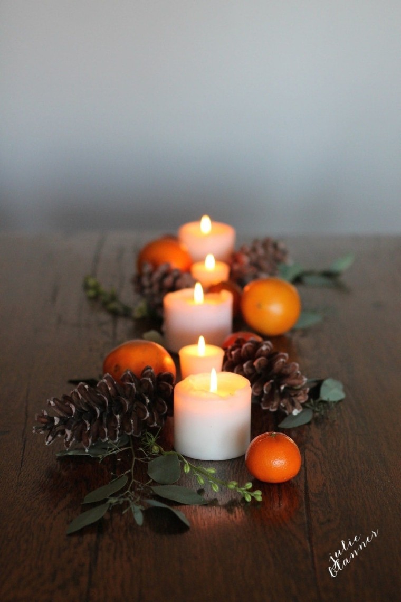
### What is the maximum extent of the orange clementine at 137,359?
approximately 0.075 metres

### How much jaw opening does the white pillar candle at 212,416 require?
approximately 0.077 metres

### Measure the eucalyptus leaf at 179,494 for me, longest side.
approximately 0.054 metres

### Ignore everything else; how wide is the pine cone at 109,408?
approximately 0.062 metres

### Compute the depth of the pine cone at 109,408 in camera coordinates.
approximately 1.026 metres

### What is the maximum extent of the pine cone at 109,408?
approximately 0.145 metres

